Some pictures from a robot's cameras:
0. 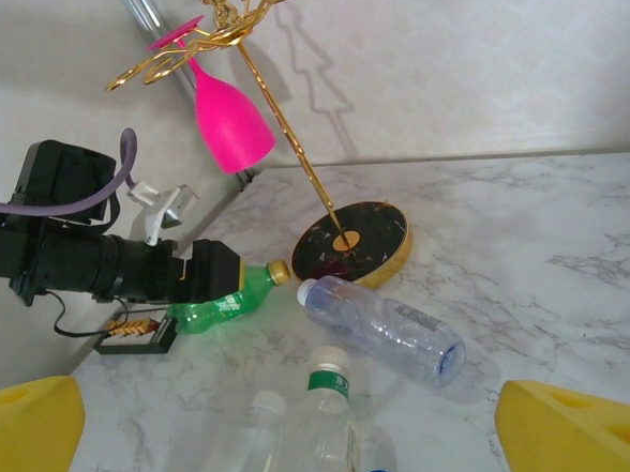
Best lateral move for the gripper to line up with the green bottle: left.
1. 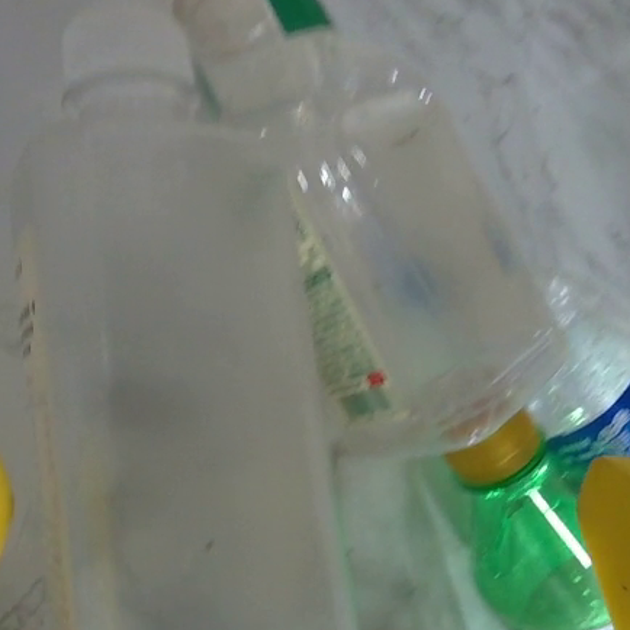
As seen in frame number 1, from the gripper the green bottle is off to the right.
